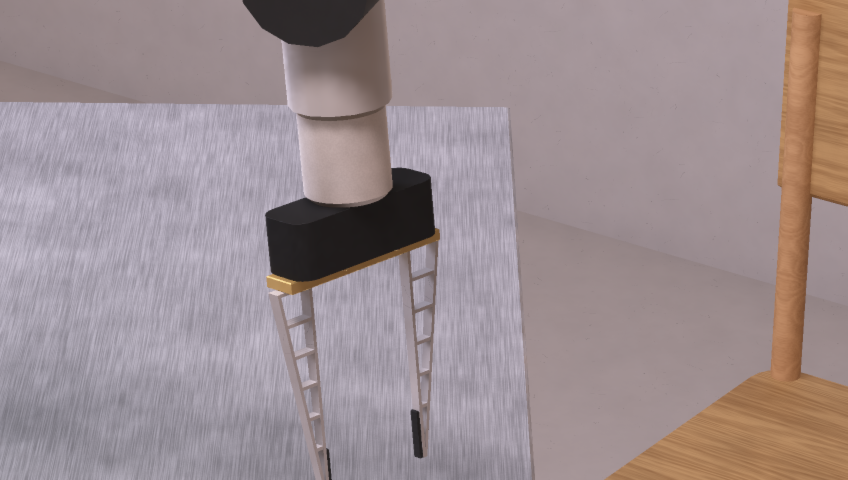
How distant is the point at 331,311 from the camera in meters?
2.03

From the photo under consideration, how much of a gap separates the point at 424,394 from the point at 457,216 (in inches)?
21.53

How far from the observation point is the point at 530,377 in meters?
4.08

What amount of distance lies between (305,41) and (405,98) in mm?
3108

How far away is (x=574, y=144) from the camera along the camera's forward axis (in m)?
4.46

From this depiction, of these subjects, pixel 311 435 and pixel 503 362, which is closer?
pixel 311 435

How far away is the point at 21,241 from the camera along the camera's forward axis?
2117 millimetres

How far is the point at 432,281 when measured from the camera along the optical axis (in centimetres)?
160.9

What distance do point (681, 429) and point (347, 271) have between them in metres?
1.43

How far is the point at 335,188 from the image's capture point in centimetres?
154.1

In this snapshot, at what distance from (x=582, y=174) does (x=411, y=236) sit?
290.6cm

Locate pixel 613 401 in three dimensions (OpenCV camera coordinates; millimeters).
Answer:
(232, 198, 4026)

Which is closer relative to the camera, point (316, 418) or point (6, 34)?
point (316, 418)

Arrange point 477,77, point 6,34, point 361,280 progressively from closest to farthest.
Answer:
1. point 361,280
2. point 477,77
3. point 6,34

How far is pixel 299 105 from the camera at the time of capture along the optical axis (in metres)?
1.53

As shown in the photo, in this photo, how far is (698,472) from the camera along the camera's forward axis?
2.88 meters

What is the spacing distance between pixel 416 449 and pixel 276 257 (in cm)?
14.2

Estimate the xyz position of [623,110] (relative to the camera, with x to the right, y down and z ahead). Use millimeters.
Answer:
(267, -173, 4395)

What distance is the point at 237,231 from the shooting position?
2.13 m

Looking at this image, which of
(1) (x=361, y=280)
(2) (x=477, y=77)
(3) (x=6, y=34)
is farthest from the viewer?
(3) (x=6, y=34)

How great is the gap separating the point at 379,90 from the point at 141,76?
11.143 ft

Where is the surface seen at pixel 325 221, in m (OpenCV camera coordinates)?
(-0.046, -0.009, 1.536)

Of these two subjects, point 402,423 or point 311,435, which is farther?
point 402,423
